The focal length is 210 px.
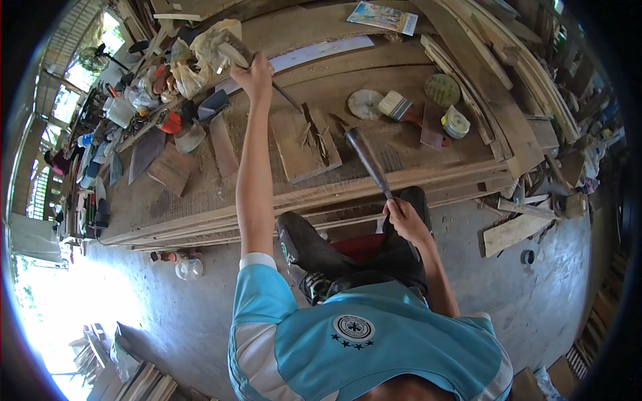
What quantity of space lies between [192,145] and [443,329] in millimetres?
718

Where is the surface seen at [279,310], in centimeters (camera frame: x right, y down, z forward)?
(-4.7, 12.9, 22.3)

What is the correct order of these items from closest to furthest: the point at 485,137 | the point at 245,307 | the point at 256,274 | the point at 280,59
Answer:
the point at 245,307 → the point at 256,274 → the point at 485,137 → the point at 280,59

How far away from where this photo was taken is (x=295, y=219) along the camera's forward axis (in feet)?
1.94

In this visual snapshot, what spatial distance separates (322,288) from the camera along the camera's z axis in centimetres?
48.7

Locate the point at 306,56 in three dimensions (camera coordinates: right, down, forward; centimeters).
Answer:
(-3.7, -43.3, 49.0)

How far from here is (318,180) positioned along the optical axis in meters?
0.43

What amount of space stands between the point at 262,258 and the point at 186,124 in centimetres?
59.6

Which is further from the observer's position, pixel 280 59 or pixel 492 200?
pixel 492 200

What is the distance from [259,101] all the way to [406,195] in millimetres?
451

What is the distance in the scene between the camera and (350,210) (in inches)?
30.22

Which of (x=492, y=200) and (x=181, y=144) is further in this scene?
(x=492, y=200)

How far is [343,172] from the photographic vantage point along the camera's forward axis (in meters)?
0.42

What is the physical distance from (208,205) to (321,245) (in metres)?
0.32

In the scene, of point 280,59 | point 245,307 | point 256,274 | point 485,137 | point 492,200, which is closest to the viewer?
point 245,307

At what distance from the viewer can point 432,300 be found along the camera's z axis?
1.045 feet

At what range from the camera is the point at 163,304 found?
121.6 centimetres

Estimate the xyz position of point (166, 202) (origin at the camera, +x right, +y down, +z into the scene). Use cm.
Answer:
(-48.0, -0.5, 51.9)

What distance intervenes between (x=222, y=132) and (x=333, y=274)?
19.04 inches

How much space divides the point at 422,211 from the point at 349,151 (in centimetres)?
26.0

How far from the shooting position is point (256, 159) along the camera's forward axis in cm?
30.3

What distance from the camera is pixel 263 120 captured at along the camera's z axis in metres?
0.31
